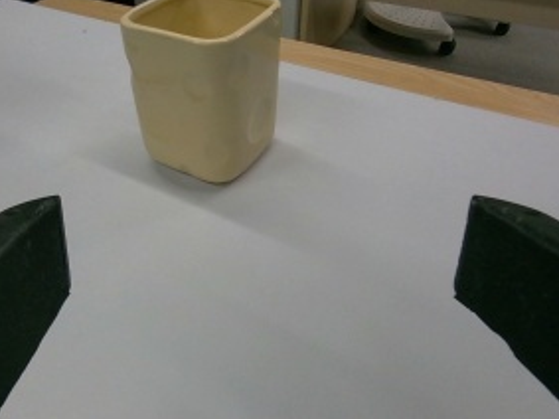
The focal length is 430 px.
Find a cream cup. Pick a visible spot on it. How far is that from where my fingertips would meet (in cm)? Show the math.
Where the fingertips would meet: at (256, 218), depth ≈ 11.2 cm
Cream cup: at (204, 76), depth ≈ 24.0 cm
Ahead = object depth - fingertip depth = 24.0 - 11.2 = 12.8 cm
Right of the fingertips ≈ -1.8 cm
Down from the fingertips ≈ -7.0 cm
Total distance = √(ahead² + right² + down²) = √(12.8² + (-1.8)² + (-7.0)²) = 14.7 cm
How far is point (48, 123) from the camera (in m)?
0.37
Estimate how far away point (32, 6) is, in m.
0.60
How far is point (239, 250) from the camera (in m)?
0.26
